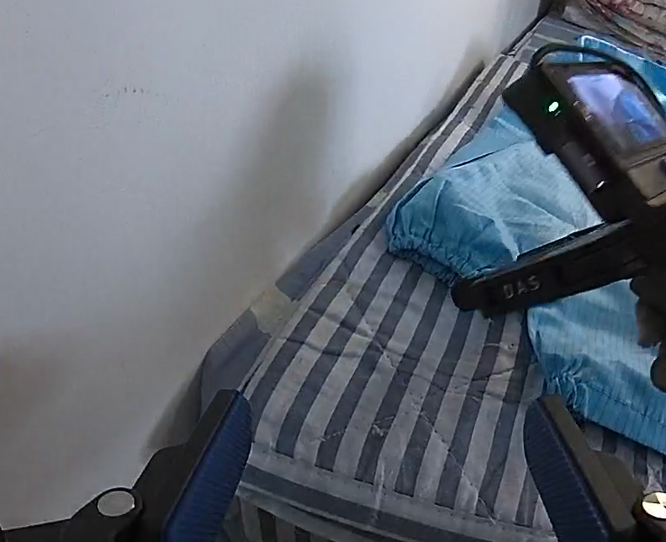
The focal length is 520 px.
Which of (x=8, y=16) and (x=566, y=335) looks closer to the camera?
(x=8, y=16)

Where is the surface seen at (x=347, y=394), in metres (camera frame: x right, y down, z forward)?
(0.008, 0.070, 0.290)

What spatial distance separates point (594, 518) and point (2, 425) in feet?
0.699

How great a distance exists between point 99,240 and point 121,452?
0.132m

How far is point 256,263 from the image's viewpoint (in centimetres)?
34.2

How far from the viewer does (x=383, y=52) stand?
1.317ft

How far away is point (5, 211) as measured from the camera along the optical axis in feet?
0.507

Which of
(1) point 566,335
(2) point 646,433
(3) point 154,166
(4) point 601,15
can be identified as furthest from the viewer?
(4) point 601,15

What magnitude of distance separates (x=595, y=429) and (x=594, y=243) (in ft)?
0.492

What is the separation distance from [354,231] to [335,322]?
3.88 inches

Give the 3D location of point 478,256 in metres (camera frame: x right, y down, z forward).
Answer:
(0.103, -0.011, 0.357)

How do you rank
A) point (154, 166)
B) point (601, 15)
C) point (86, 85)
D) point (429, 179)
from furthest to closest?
point (601, 15) > point (429, 179) > point (154, 166) > point (86, 85)

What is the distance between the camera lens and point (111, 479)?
0.263 m

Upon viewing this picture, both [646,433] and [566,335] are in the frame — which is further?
[566,335]

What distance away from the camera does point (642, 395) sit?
27.3 centimetres

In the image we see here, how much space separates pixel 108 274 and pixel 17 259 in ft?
0.179

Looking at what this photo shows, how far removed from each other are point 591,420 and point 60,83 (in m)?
0.312

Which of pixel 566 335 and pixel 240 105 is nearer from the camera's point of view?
pixel 240 105

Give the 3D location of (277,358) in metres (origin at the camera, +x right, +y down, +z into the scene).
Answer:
(-0.033, 0.051, 0.301)

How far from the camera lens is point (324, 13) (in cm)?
29.5

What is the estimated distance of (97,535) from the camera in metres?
0.069

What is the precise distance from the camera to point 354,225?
0.404 metres

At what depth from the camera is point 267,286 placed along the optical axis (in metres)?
0.362
